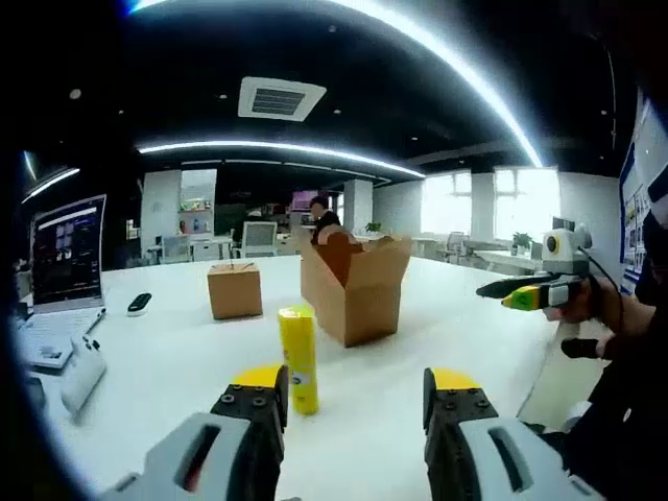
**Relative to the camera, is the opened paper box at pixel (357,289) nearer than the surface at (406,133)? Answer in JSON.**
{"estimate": true}

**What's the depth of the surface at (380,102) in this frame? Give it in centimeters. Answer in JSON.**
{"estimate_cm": 217.7}

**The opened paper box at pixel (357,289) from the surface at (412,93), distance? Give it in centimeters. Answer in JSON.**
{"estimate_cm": 272.5}

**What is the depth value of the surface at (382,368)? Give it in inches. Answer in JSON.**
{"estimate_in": 9.2}

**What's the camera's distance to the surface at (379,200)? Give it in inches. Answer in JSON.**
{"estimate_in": 257.1}

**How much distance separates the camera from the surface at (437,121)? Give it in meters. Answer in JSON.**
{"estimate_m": 2.514}

